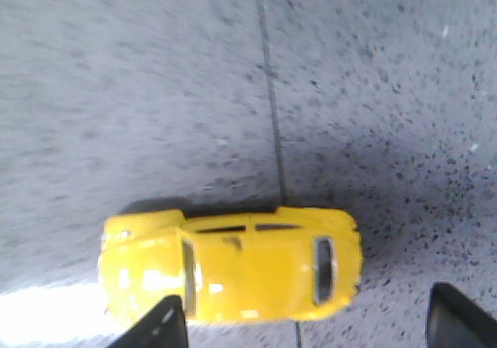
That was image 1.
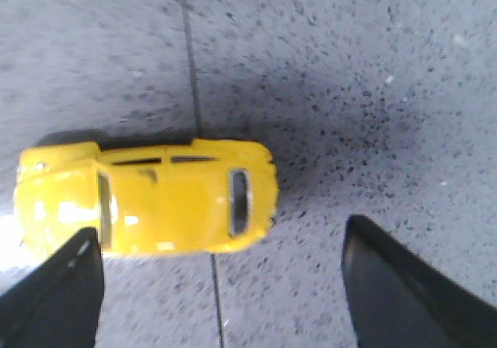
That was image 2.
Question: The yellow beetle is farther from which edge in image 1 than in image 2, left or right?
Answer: left

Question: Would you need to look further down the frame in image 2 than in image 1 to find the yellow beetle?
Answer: no

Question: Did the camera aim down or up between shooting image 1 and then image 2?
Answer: down

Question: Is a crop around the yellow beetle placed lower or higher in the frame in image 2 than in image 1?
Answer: higher

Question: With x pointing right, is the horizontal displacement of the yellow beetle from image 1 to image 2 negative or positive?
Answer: negative

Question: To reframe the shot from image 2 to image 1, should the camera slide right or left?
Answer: left

